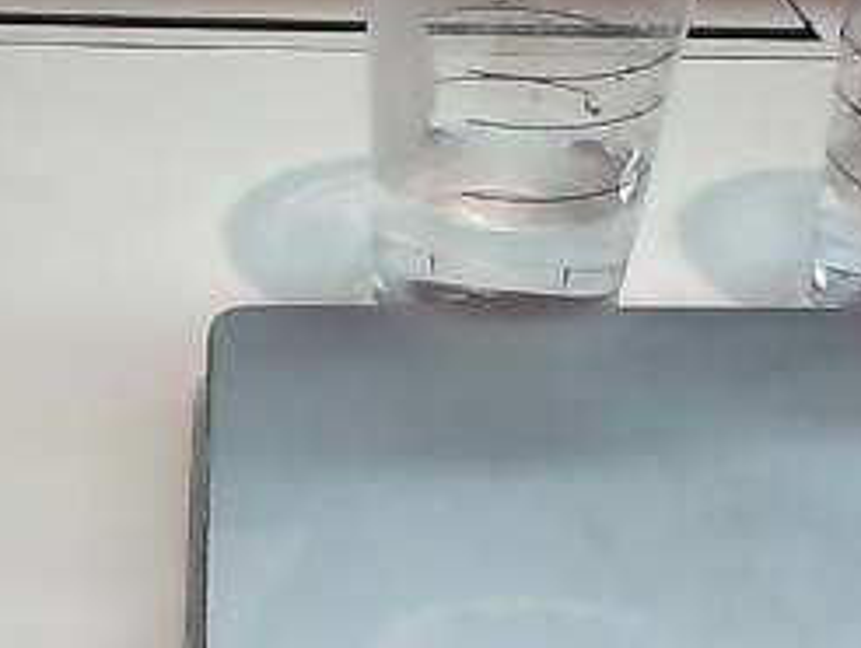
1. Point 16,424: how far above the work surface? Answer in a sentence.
Its height is 0.0 cm.
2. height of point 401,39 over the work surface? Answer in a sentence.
It's 8.5 cm up.
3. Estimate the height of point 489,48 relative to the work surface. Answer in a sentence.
It's 8.8 cm up.
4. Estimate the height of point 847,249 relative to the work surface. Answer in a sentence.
Its height is 2.7 cm.
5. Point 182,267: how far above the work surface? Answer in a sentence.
Its height is 0.0 cm.
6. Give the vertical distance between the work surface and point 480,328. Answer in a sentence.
It's 2.1 cm up.
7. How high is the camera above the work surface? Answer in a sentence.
The camera is at 22.3 cm.
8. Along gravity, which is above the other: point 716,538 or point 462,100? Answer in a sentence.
It's point 462,100.
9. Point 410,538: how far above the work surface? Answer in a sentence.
It's 2.1 cm up.
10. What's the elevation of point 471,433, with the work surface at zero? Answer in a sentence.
It's 2.1 cm up.
